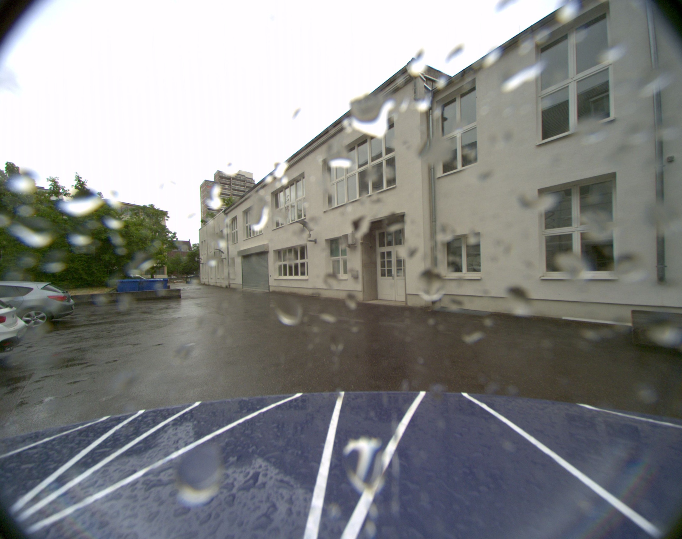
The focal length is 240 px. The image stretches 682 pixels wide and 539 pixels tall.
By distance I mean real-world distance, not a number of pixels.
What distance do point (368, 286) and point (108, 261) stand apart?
68.6 feet

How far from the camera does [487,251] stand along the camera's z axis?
288 inches

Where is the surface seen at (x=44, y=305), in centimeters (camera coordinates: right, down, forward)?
(-940, 105, 756)

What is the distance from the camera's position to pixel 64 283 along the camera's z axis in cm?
1709

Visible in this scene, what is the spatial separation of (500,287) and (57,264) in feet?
87.0

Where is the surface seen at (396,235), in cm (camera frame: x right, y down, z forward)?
(287, -194, 1263)

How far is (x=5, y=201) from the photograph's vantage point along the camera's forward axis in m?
25.1

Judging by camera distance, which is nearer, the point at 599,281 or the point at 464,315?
the point at 599,281

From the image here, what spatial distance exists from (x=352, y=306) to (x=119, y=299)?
40.9 feet

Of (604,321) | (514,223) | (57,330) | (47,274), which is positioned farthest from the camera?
(47,274)

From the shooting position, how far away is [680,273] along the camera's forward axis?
4704 mm

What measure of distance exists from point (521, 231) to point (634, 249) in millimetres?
2092

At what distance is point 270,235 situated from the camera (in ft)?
59.4

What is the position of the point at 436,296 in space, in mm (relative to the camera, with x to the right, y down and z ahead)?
(3353, 879, 8550)

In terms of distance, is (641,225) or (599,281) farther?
(599,281)

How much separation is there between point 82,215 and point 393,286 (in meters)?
27.8

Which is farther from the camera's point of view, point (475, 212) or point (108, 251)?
point (108, 251)

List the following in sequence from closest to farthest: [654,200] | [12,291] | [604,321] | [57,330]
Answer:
[654,200], [604,321], [12,291], [57,330]

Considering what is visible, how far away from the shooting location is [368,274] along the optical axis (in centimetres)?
1094

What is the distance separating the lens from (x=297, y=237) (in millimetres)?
15003

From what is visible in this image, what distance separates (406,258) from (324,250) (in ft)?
17.3

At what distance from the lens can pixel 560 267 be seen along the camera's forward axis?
8011mm

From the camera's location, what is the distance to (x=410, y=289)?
8.83 meters
